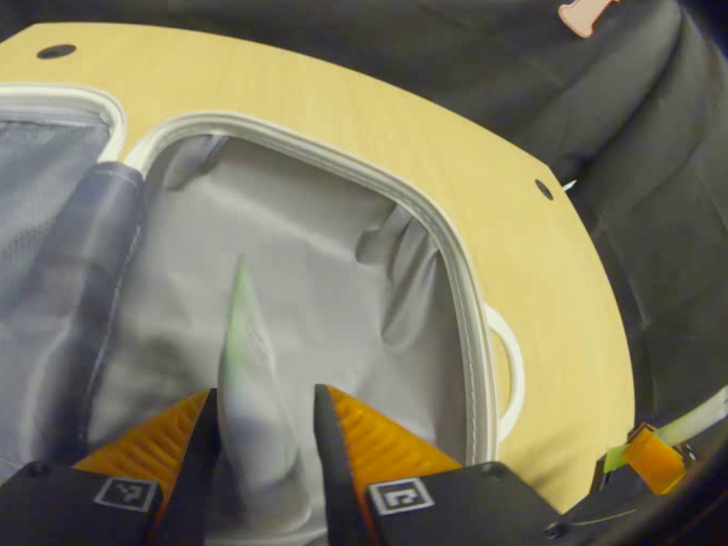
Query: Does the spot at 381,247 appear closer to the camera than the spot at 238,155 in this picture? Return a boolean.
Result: False
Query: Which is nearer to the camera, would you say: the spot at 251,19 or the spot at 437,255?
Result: I'd say the spot at 437,255.
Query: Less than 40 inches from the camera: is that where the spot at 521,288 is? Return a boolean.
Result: True
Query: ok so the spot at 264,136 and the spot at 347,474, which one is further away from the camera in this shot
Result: The spot at 264,136 is more distant.
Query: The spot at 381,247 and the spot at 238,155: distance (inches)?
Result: Around 5.7 inches.
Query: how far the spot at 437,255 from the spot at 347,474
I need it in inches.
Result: Just about 9.0 inches.
